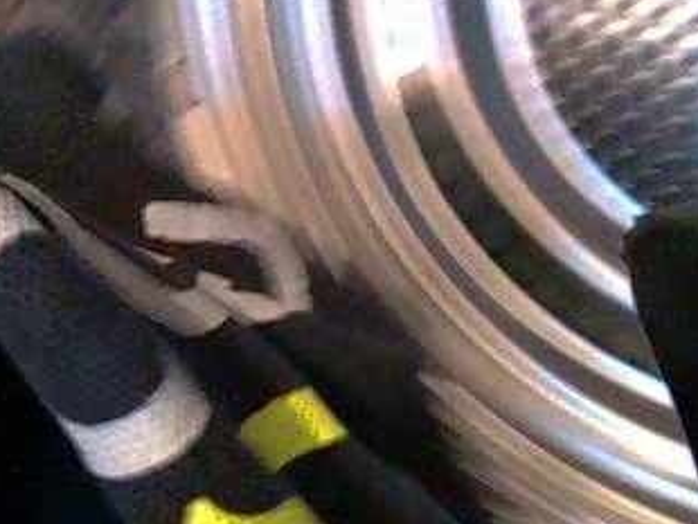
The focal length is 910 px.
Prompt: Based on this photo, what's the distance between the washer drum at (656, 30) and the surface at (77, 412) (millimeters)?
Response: About 424 millimeters

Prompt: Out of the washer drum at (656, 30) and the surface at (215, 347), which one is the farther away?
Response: The washer drum at (656, 30)

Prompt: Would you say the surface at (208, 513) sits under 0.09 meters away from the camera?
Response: Yes

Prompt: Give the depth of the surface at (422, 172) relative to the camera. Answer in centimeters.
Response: About 46.6 centimeters

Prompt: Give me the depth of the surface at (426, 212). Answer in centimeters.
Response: About 46.6 centimeters

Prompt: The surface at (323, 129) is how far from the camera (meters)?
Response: About 0.456 meters

